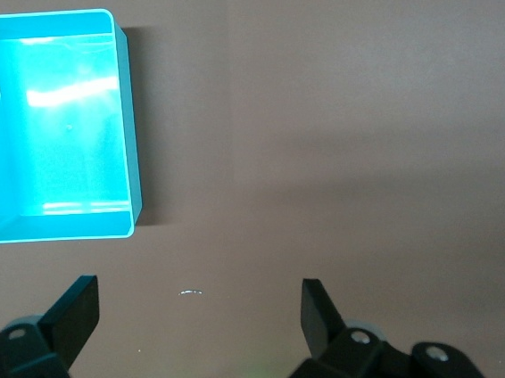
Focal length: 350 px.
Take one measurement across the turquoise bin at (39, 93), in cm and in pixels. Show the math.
Physical span ≈ 32.3 cm
Edges: (29, 13), (50, 240)
Span in the image = √((50 − 29)² + (240 − 13)²) = 228 px
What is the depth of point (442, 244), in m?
0.626
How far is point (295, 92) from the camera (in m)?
0.576
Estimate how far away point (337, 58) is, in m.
0.566
